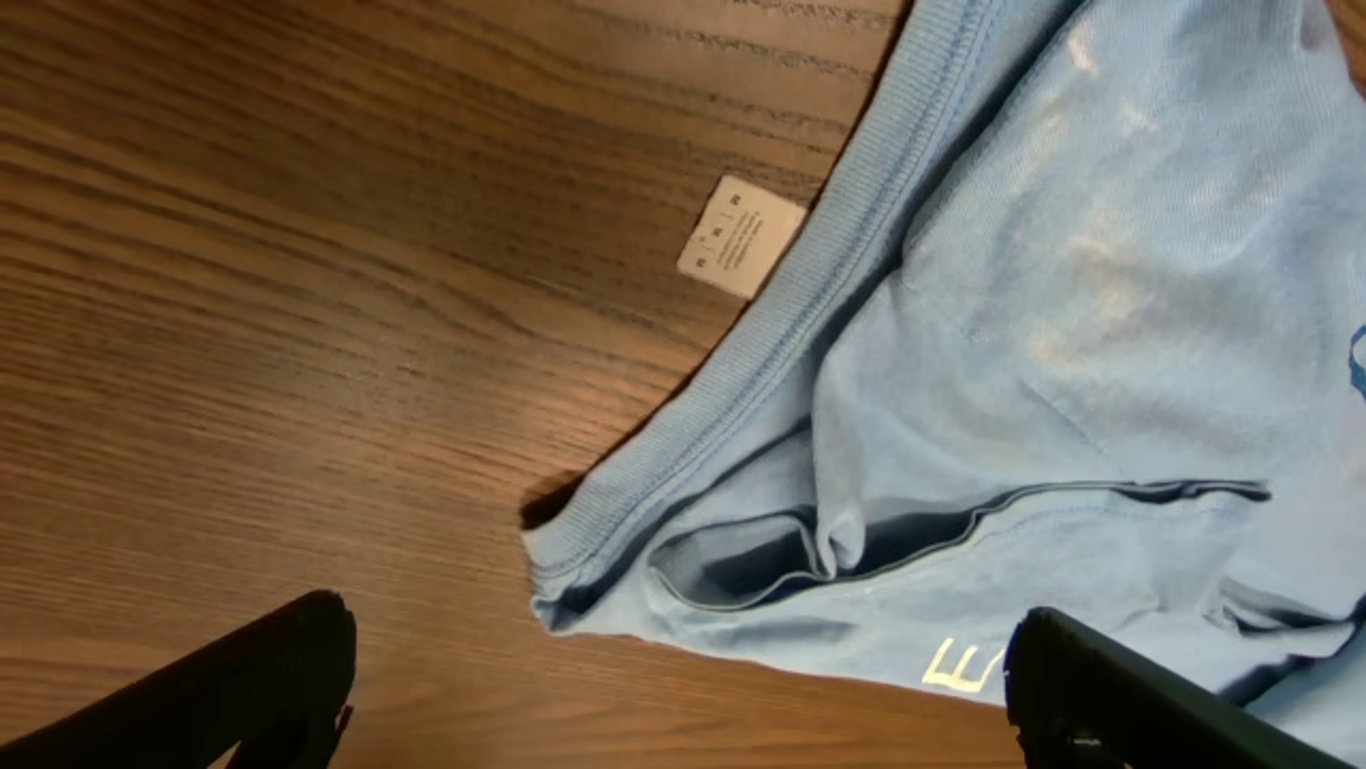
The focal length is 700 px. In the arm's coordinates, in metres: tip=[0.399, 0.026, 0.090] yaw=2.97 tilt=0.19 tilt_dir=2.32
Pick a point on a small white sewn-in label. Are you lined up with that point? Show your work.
Small white sewn-in label: pixel (752, 221)
Going straight down, the gripper lands at: (626, 313)
Offset right in the picture ~ 0.031 m
Offset up in the picture ~ 0.024 m
Picture right, in the arm's axes = (cos(yaw), sin(yaw)) = (cos(2.97), sin(2.97)) = (-0.985, 0.171)
Picture up, in the arm's axes = (-sin(yaw), cos(yaw)) = (-0.171, -0.985)
Move = offset right * picture right + offset up * picture up = 0.031 * (-0.985, 0.171) + 0.024 * (-0.171, -0.985) = (-0.035, -0.018) m
Target = tip + move = (0.399, 0.026) + (-0.035, -0.018) = (0.364, 0.008) m
Length of the move = sqrt((-0.035)**2 + (-0.018)**2) = 0.039 m
Lined up (within 0.02 m)? 0.039 >= 0.02, so no
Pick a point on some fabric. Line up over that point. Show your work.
Fabric: pixel (1017, 415)
Going straight down, the gripper lands at: (626, 313)
Offset right in the picture ~ 0.110 m
Offset up in the picture ~ -0.033 m
Picture right, in the arm's axes = (cos(yaw), sin(yaw)) = (cos(2.97), sin(2.97)) = (-0.985, 0.171)
Picture up, in the arm's axes = (-sin(yaw), cos(yaw)) = (-0.171, -0.985)
Move = offset right * picture right + offset up * picture up = 0.110 * (-0.985, 0.171) + (-0.033) * (-0.171, -0.985) = (-0.103, 0.051) m
Target = tip + move = (0.399, 0.026) + (-0.103, 0.051) = (0.296, 0.077) m
Length of the move = sqrt((-0.103)**2 + 0.051**2) = 0.115 m
Lined up to begin with (within 0.02 m)? 0.115 >= 0.02, so no
